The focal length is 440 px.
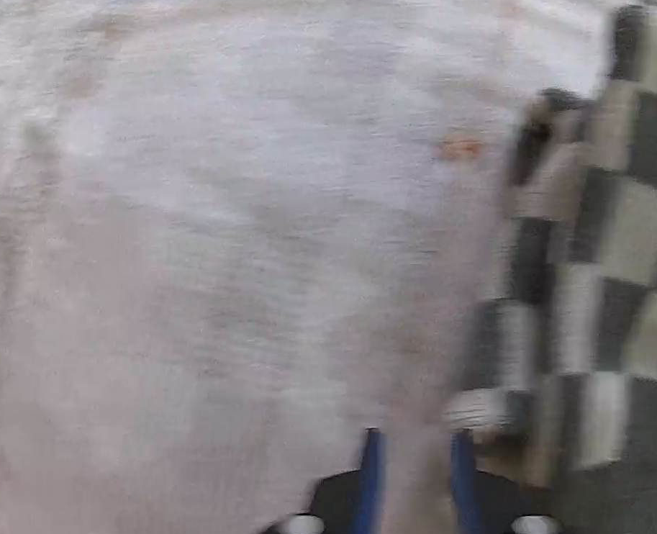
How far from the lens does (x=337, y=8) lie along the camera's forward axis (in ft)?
1.085

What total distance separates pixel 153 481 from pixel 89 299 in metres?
0.138

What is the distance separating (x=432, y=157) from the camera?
0.301 meters

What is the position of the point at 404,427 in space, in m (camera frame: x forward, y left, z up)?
(0.269, -0.047, -0.103)

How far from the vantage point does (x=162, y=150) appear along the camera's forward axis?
1.028ft

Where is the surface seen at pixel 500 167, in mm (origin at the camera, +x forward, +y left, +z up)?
(297, -120, 75)

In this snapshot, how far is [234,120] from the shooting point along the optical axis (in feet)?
1.032

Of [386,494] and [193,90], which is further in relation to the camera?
[193,90]

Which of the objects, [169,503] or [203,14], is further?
[203,14]

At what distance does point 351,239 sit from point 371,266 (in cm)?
2.3

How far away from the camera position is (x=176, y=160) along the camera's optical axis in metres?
0.311

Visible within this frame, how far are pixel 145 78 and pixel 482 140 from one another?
0.275m

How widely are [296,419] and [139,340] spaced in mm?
124

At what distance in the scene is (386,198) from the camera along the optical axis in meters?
0.297

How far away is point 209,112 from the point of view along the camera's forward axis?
317 millimetres

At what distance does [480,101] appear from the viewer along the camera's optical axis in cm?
30.8

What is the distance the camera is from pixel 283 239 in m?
0.296

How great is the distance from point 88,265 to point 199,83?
16.0cm

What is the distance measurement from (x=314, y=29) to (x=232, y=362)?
0.263 meters

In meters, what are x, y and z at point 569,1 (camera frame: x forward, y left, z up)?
(0.328, -0.212, 0.272)
